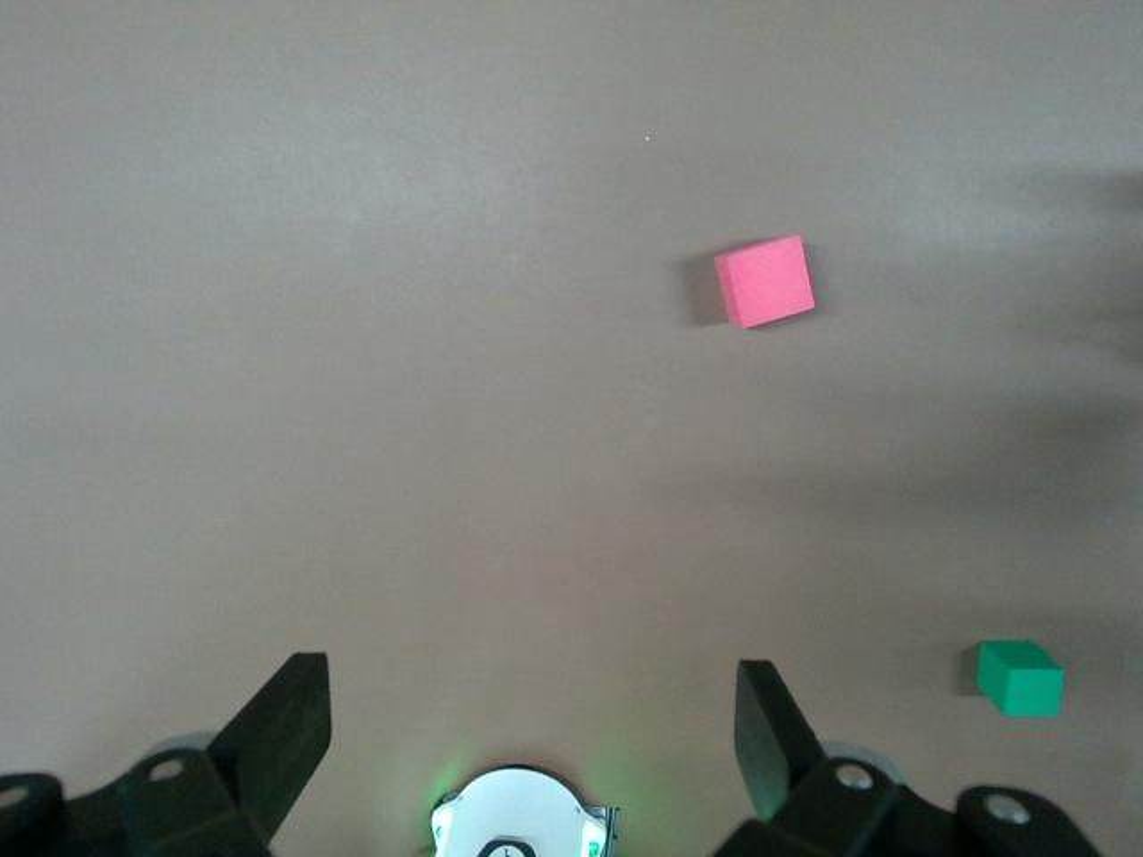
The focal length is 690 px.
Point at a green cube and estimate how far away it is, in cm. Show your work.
Pixel: (1018, 677)
Edges: (1020, 641), (1020, 716)
Apparent size = 716 - 641 = 75 px
Actual size ≈ 6.9 cm
Depth = focal length · actual size / apparent size = 690 · 6.9 / 75 = 63.5 cm
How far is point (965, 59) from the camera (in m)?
0.56
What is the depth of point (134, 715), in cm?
74.2
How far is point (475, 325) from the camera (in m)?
0.62
